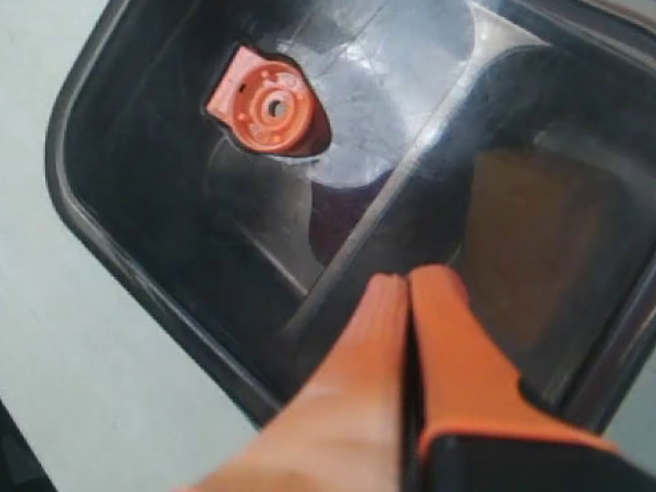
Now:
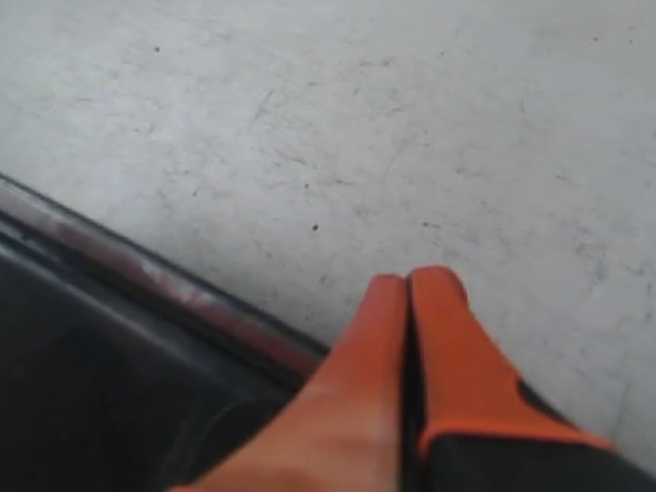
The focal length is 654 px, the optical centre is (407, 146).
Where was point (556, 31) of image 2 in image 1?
out of view
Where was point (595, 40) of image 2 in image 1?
out of view
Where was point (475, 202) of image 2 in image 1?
out of view
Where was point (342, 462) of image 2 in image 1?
on the gripper
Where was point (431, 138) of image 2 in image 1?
out of view
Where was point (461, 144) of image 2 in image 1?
out of view
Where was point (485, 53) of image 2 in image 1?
out of view
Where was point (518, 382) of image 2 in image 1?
on the gripper
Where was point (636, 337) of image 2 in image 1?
out of view
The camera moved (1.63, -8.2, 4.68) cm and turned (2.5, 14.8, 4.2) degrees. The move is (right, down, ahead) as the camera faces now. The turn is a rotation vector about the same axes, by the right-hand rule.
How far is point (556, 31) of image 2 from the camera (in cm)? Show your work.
Match in image 1: out of view, so can't triangulate
Depth by eye: about 22.2 cm
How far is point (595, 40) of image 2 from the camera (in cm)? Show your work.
Match in image 1: out of view, so can't triangulate
Depth by eye: about 21.8 cm
